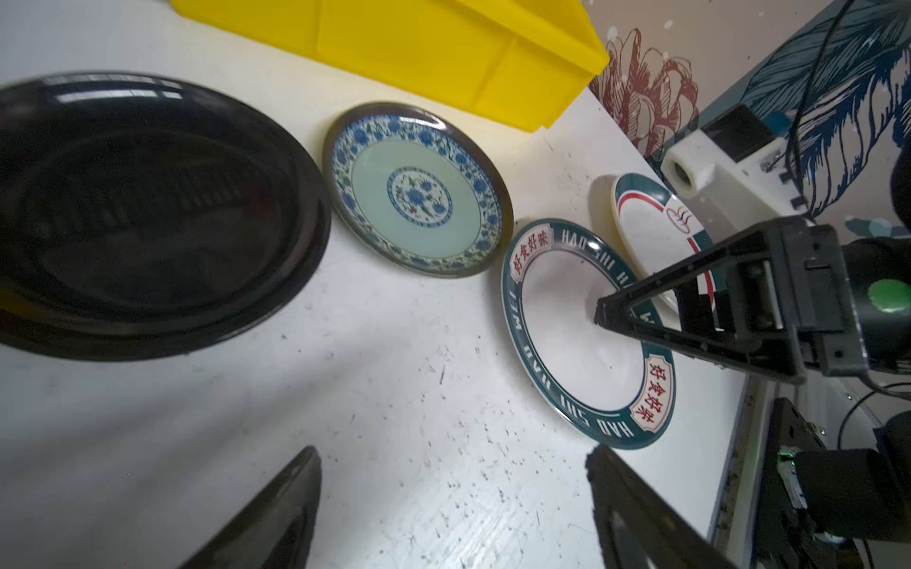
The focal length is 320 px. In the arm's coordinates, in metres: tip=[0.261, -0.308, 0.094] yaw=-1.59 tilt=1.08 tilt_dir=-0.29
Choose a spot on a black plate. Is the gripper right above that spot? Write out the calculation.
Black plate: at (166, 216)
Going straight down, the gripper lands at: (372, 474)
Gap right in the image ≈ -0.121 m
Gap up in the image ≈ 0.105 m
Image right, in the arm's axes = (cos(yaw), sin(yaw)) = (cos(-1.59), sin(-1.59)) = (-0.019, -1.000)
Image up, in the arm's axes = (-sin(yaw), cos(yaw)) = (1.000, -0.019)
Move = gap right × image right + gap up × image up = -0.121 × (-0.019, -1.000) + 0.105 × (1.000, -0.019) = (0.107, 0.119) m
New position = tip + move = (0.261, -0.308) + (0.107, 0.119) = (0.368, -0.189) m
Distance to move = √(0.107² + 0.119²) = 0.160 m
Lined up (within 0.02 m)? 0.160 ≥ 0.02, so no
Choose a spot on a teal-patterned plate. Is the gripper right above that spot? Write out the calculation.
Teal-patterned plate: at (419, 192)
Going straight down, the gripper lands at: (372, 474)
Gap right in the image ≈ 0.012 m
Gap up in the image ≈ 0.179 m
Image right, in the arm's axes = (cos(yaw), sin(yaw)) = (cos(-1.59), sin(-1.59)) = (-0.019, -1.000)
Image up, in the arm's axes = (-sin(yaw), cos(yaw)) = (1.000, -0.019)
Move = gap right × image right + gap up × image up = 0.012 × (-0.019, -1.000) + 0.179 × (1.000, -0.019) = (0.179, -0.015) m
New position = tip + move = (0.261, -0.308) + (0.179, -0.015) = (0.440, -0.323) m
Distance to move = √(0.179² + (-0.015)²) = 0.180 m
Lined up (within 0.02 m)? 0.180 ≥ 0.02, so no
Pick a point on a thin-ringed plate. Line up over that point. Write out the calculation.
Thin-ringed plate: at (605, 378)
Going straight down, the gripper lands at: (372, 474)
Gap right in the image ≈ 0.179 m
Gap up in the image ≈ 0.064 m
Image right, in the arm's axes = (cos(yaw), sin(yaw)) = (cos(-1.59), sin(-1.59)) = (-0.019, -1.000)
Image up, in the arm's axes = (-sin(yaw), cos(yaw)) = (1.000, -0.019)
Move = gap right × image right + gap up × image up = 0.179 × (-0.019, -1.000) + 0.064 × (1.000, -0.019) = (0.061, -0.180) m
New position = tip + move = (0.261, -0.308) + (0.061, -0.180) = (0.322, -0.488) m
Distance to move = √(0.061² + (-0.180)²) = 0.190 m
Lined up already (within 0.02 m)? 0.190 ≥ 0.02, so no
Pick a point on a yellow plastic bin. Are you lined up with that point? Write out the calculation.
Yellow plastic bin: at (504, 60)
Going straight down, the gripper lands at: (372, 474)
Gap right in the image ≈ 0.062 m
Gap up in the image ≈ 0.300 m
Image right, in the arm's axes = (cos(yaw), sin(yaw)) = (cos(-1.59), sin(-1.59)) = (-0.019, -1.000)
Image up, in the arm's axes = (-sin(yaw), cos(yaw)) = (1.000, -0.019)
Move = gap right × image right + gap up × image up = 0.062 × (-0.019, -1.000) + 0.300 × (1.000, -0.019) = (0.299, -0.068) m
New position = tip + move = (0.261, -0.308) + (0.299, -0.068) = (0.560, -0.376) m
Distance to move = √(0.299² + (-0.068)²) = 0.307 m
Lined up (within 0.02 m)? 0.307 ≥ 0.02, so no
